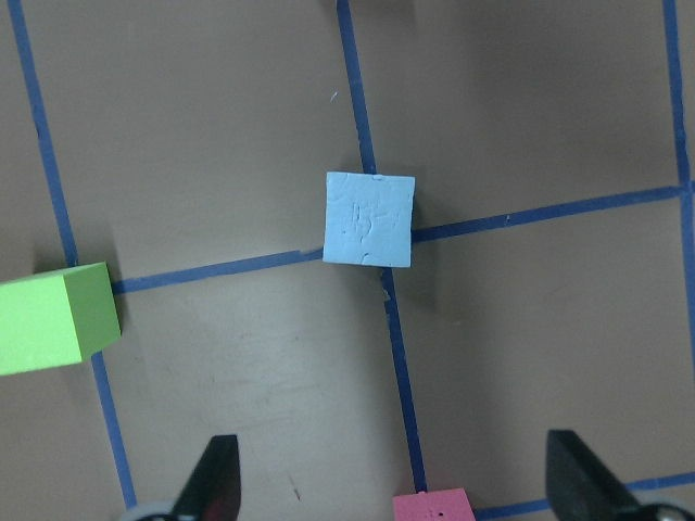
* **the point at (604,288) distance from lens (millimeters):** 387
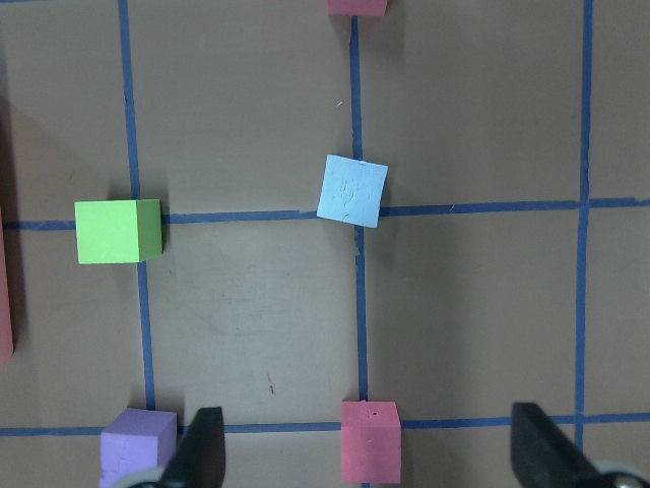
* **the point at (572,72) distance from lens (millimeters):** 501
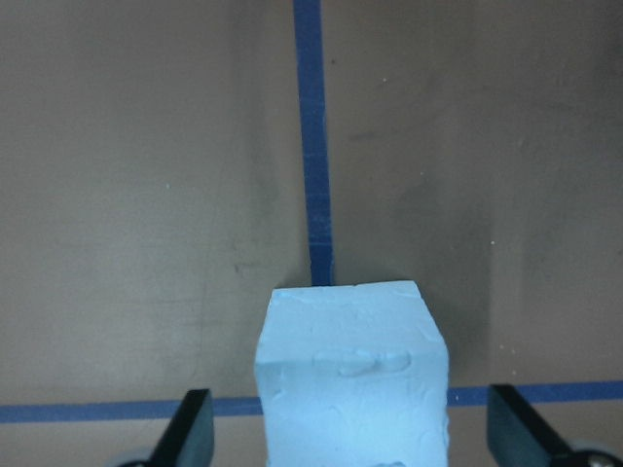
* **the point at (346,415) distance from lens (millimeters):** 142
